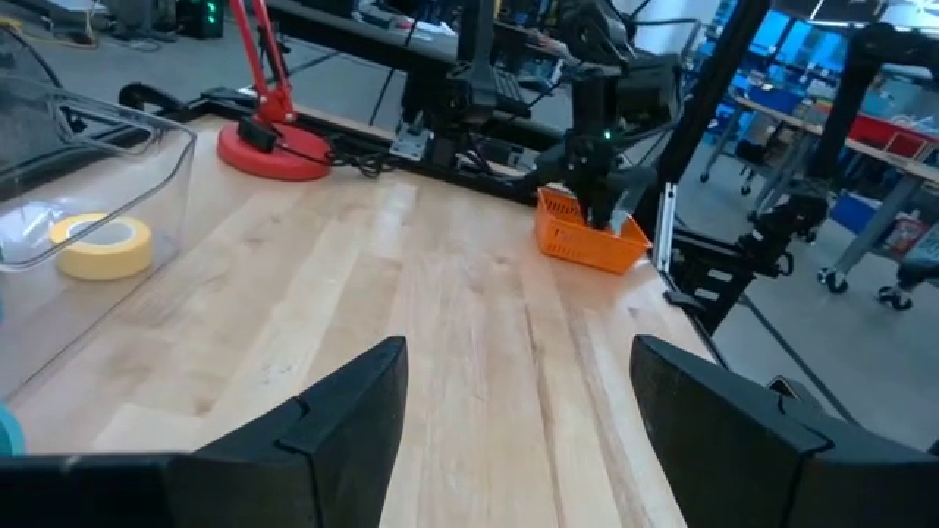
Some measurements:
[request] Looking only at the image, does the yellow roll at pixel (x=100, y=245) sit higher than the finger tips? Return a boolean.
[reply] True.
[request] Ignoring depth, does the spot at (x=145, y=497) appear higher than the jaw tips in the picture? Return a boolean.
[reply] False.
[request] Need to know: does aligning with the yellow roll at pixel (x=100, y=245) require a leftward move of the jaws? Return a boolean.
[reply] True
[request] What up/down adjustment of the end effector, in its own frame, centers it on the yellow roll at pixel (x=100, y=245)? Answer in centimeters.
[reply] Down by 5.1cm.
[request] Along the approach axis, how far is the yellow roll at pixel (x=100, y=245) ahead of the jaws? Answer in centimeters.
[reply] Around 24.6cm.
